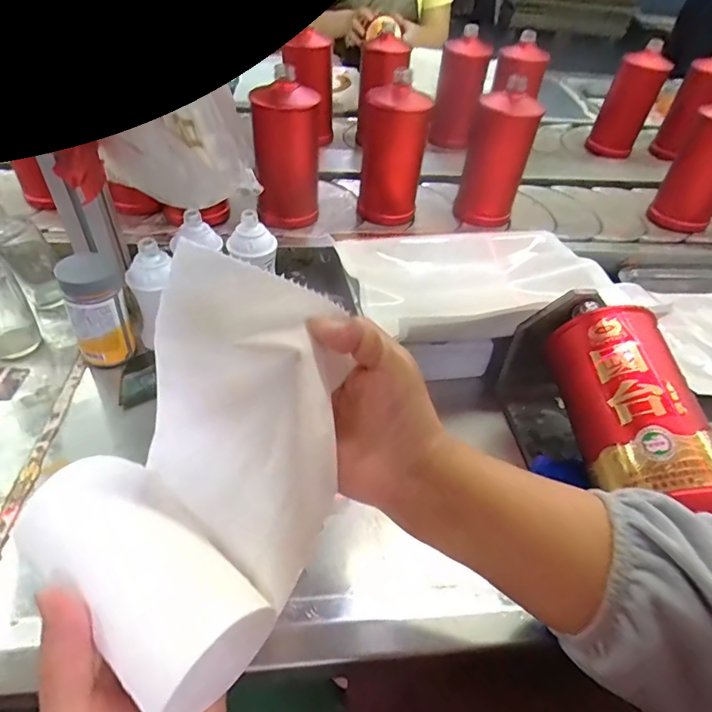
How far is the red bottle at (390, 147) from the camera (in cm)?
66.2
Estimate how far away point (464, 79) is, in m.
0.830
